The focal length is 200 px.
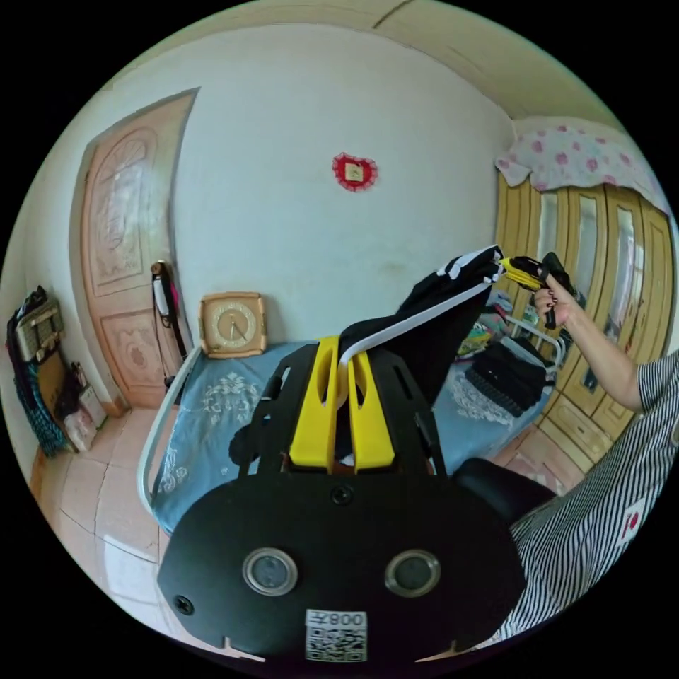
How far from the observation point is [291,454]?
0.201 feet

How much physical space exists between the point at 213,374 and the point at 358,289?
36.84 inches

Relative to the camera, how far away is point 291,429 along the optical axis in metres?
0.069

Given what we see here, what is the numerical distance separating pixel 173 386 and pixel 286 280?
757mm

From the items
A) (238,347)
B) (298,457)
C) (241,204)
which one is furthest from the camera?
(238,347)

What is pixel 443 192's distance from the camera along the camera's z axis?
1014mm

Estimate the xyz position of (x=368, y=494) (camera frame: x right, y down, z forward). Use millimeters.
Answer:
(8, 42, 47)

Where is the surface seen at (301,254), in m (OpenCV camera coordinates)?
(-0.213, -0.481, 0.992)

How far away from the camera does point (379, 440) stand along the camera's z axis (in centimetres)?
6.7

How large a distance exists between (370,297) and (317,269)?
1.232 feet

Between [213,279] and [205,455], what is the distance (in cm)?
84.0

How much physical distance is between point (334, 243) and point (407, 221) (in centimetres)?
49.8

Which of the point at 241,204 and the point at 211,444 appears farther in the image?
the point at 241,204

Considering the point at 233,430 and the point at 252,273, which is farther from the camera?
the point at 252,273

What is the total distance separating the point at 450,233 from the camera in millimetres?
1183

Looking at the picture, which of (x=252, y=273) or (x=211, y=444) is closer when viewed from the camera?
(x=211, y=444)

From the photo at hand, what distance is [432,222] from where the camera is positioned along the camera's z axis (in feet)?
3.634

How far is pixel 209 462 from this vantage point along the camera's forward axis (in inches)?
18.97

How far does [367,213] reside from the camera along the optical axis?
3.223 ft

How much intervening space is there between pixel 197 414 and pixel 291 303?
0.740 m

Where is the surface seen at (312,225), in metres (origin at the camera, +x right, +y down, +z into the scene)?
(-0.154, -0.626, 0.936)

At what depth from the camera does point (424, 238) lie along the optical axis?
1145 millimetres

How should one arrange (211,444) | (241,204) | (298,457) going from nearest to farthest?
(298,457) → (211,444) → (241,204)
